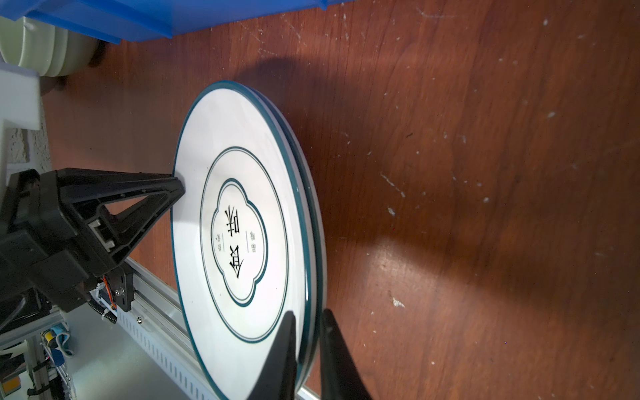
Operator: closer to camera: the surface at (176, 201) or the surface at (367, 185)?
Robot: The surface at (367, 185).
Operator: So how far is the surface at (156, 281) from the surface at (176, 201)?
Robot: 16.1 centimetres.
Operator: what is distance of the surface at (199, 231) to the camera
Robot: 20.5 centimetres.
